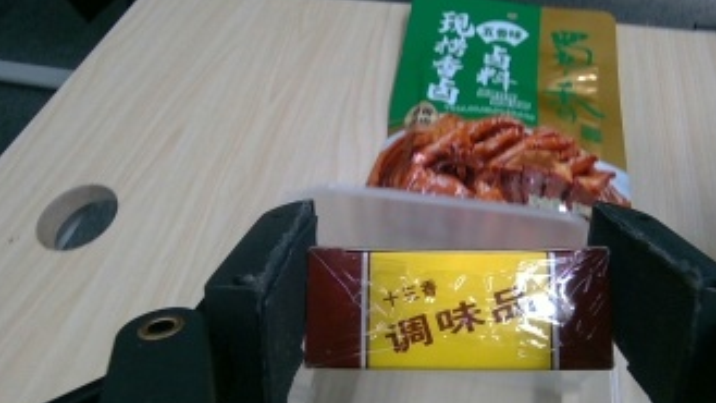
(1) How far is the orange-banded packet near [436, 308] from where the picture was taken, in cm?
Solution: 8.5 centimeters.
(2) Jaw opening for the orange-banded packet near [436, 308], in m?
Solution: 0.021 meters.
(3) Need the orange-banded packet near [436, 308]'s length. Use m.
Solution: 0.055 meters.
